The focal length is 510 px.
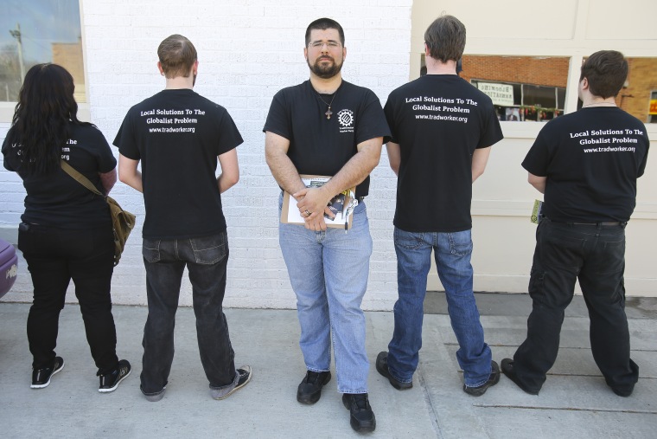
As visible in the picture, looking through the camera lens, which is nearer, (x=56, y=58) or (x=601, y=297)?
(x=601, y=297)

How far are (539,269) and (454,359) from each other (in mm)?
838

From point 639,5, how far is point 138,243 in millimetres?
4424

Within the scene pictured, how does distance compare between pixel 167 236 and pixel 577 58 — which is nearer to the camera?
pixel 167 236

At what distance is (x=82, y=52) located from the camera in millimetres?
4113

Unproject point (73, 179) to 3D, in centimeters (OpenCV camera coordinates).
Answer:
(-134, -21, 267)

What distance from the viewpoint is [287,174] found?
8.13 ft

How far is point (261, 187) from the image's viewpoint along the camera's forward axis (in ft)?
12.9

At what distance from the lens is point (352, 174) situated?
8.08ft

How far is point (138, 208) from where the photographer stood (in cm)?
399

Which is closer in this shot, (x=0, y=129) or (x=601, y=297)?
(x=601, y=297)

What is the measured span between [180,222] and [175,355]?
47.9 inches

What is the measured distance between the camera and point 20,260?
420 cm

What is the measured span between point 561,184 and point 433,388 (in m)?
1.39

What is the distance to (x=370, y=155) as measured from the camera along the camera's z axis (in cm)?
250

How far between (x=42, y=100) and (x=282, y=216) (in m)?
1.35

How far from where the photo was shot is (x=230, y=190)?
3.92m

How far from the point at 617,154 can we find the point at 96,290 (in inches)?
116

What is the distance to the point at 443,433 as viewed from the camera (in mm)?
2625

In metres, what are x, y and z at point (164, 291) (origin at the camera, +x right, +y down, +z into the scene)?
(-0.88, 0.38, 2.71)

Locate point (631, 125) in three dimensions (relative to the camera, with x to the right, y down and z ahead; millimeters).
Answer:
(1621, -499, 2717)
